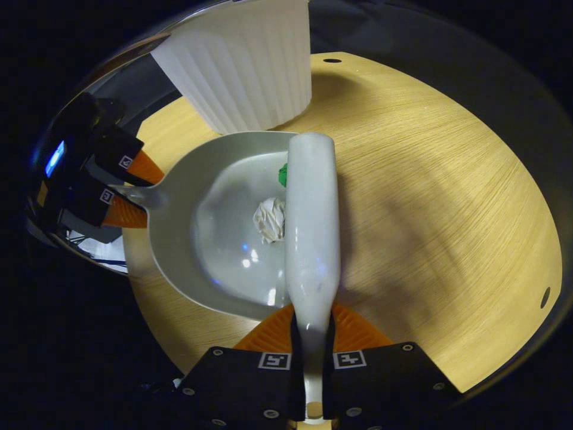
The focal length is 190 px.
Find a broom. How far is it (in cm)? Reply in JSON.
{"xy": [311, 221], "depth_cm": 12.1}
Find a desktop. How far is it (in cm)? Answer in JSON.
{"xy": [430, 208], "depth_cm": 21.5}
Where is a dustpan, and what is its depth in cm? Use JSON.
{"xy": [214, 239], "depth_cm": 20.8}
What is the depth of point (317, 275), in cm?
11.3
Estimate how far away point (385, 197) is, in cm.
22.6
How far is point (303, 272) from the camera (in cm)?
11.4
